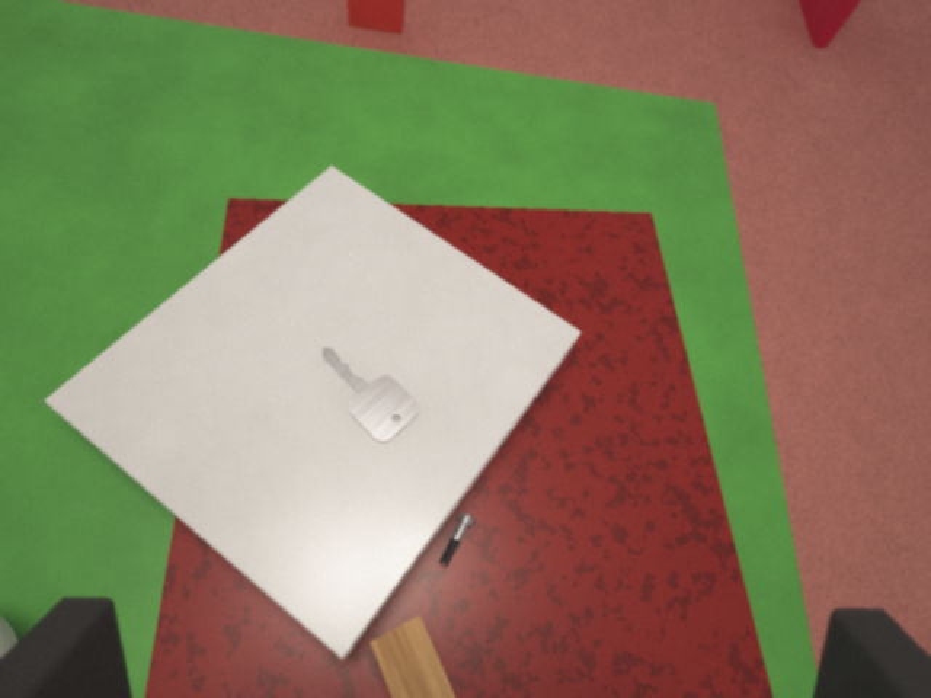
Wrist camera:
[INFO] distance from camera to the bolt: 25.9 centimeters
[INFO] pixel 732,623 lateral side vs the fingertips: right
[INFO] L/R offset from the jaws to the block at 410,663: left: 2.3 centimeters
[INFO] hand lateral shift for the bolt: left: 0.6 centimeters
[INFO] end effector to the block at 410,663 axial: 10.8 centimeters
